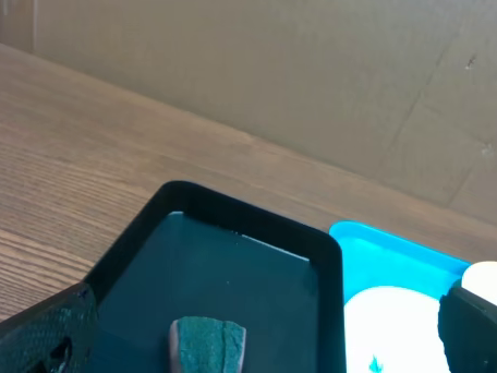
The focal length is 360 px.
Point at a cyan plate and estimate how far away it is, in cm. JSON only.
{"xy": [386, 265], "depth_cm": 41.9}
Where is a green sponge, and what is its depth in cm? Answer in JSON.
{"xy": [208, 346], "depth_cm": 23.1}
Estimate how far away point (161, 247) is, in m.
0.326
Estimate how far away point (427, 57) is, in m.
0.542
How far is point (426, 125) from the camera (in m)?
0.588
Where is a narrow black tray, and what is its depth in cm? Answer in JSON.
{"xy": [237, 254], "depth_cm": 34.9}
